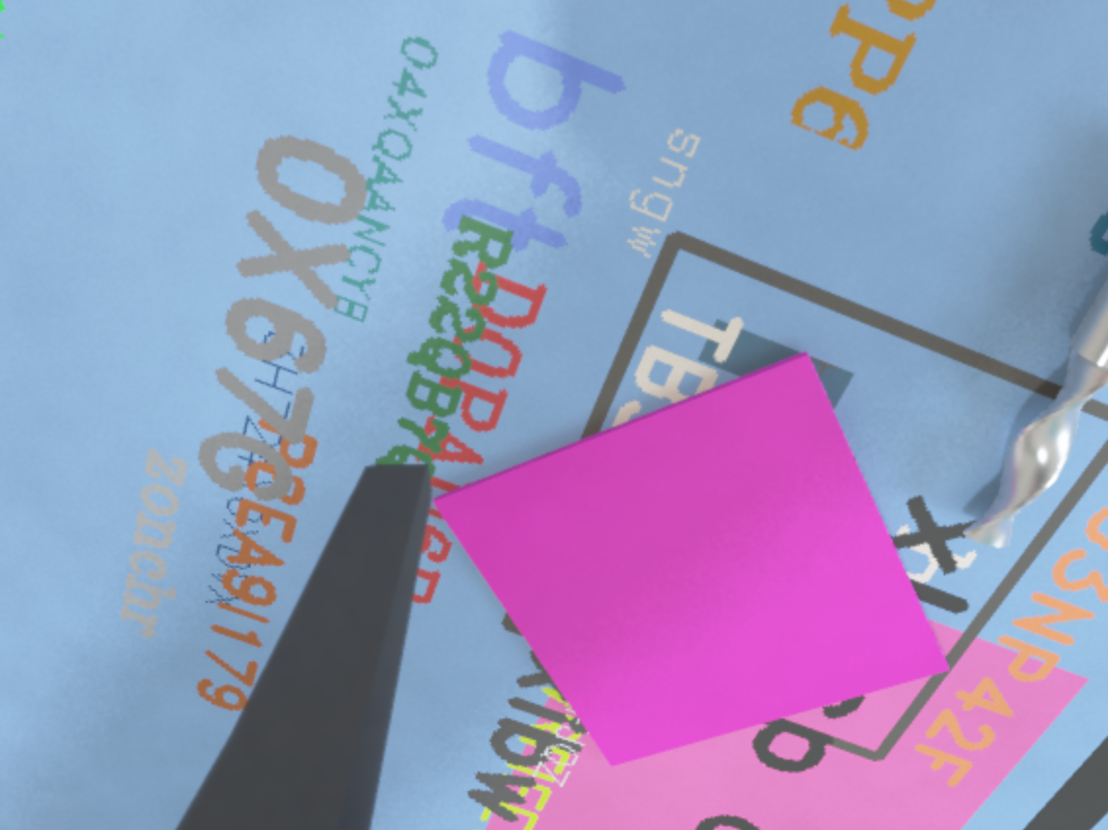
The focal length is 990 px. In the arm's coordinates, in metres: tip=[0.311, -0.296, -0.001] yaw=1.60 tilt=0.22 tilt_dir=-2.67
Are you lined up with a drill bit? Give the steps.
Drill bit: at (1107, 341)
Spot straight below the gripper: (832, 215)
Error right in the image ≈ 0.051 m
Error up in the image ≈ -0.019 m
Image right, in the arm's axes = (cos(yaw), sin(yaw)) = (cos(1.60), sin(1.60)) = (-0.029, 1.000)
Image up, in the arm's axes = (-sin(yaw), cos(yaw)) = (-1.000, -0.029)
Move = error right × image right + error up × image up = 0.051 × (-0.029, 1.000) + (-0.019) × (-1.000, -0.029) = (0.018, 0.052) m
Target = tip + move = (0.311, -0.296) + (0.018, 0.052) = (0.329, -0.244) m
Length of the move = √(0.018² + 0.052²) = 0.055 m
Lined up (within 0.02 m)? 0.055 ≥ 0.02, so no
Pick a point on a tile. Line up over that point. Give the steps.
Tile: at (701, 566)
Spot straight below the gripper: (832, 215)
Error right in the image ≈ -0.020 m
Error up in the image ≈ -0.083 m
Image right, in the arm's axes = (cos(yaw), sin(yaw)) = (cos(1.60), sin(1.60)) = (-0.029, 1.000)
Image up, in the arm's axes = (-sin(yaw), cos(yaw)) = (-1.000, -0.029)
Move = error right × image right + error up × image up = -0.020 × (-0.029, 1.000) + (-0.083) × (-1.000, -0.029) = (0.084, -0.018) m
Target = tip + move = (0.311, -0.296) + (0.084, -0.018) = (0.395, -0.314) m
Length of the move = √(0.084² + (-0.018)²) = 0.086 m
Already lined up (within 0.02 m)? 0.086 ≥ 0.02, so no
